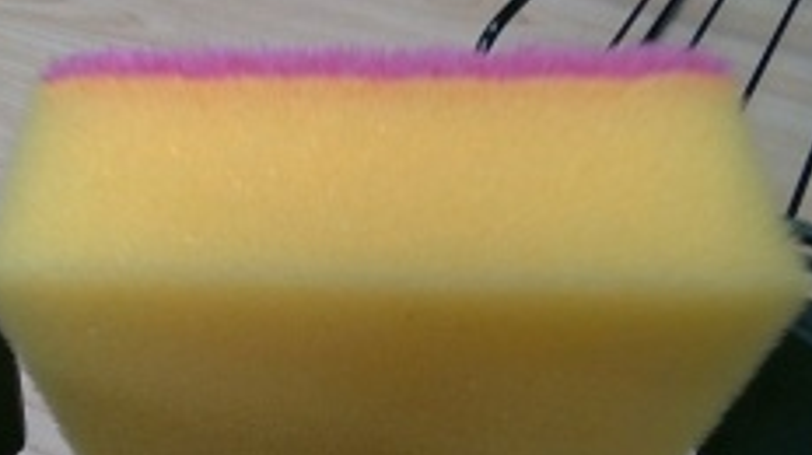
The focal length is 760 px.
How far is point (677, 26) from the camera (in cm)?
26.8
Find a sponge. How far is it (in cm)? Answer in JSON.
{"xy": [397, 281], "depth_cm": 6.3}
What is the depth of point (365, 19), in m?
0.275
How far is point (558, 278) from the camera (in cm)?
6.2
